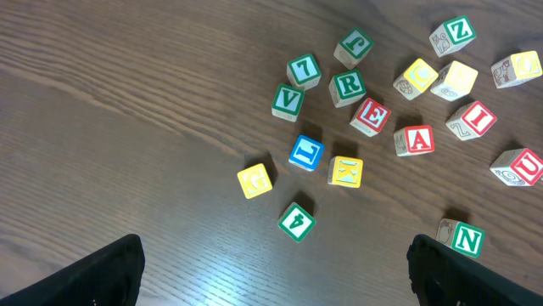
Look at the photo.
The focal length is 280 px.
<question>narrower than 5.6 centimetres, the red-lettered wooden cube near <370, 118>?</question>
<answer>yes</answer>
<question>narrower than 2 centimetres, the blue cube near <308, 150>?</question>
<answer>no</answer>
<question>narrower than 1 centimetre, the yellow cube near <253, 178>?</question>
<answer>no</answer>
